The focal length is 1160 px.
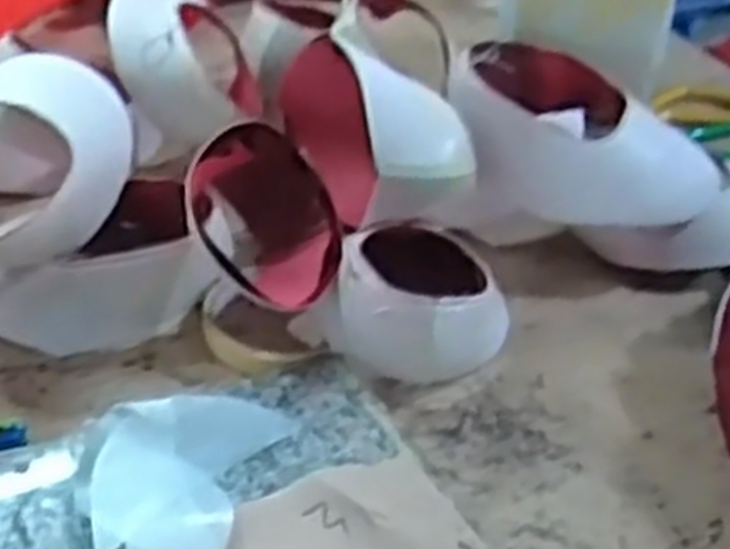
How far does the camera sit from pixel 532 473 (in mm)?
593

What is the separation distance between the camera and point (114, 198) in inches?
25.99

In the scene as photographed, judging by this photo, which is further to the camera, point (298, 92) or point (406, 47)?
point (406, 47)

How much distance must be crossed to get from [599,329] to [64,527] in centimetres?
33.0

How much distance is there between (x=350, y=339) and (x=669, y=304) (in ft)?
0.70

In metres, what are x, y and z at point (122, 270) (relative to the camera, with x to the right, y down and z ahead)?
(-0.132, -0.002, 0.628)

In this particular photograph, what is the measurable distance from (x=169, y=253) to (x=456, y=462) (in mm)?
192

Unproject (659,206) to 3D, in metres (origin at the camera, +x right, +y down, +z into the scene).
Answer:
(0.177, -0.041, 0.694)

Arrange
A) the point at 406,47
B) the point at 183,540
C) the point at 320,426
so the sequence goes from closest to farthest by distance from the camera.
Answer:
1. the point at 183,540
2. the point at 320,426
3. the point at 406,47

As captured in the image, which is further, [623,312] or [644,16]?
[644,16]

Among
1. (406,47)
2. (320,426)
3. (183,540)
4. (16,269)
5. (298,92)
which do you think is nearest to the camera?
(183,540)

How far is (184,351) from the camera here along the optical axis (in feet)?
2.10

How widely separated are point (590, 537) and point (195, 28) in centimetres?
52.7

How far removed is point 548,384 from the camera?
0.65m

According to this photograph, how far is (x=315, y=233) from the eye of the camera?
0.70m

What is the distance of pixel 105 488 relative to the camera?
20.77 inches

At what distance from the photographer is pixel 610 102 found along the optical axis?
0.74 meters

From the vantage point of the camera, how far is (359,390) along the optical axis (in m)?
0.60

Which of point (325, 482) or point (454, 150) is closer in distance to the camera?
point (325, 482)

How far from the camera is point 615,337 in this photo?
688mm

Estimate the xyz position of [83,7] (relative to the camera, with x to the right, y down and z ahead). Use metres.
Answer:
(-0.219, -0.208, 0.897)

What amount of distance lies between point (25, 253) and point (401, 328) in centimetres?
20.7

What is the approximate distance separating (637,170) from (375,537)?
0.926 feet
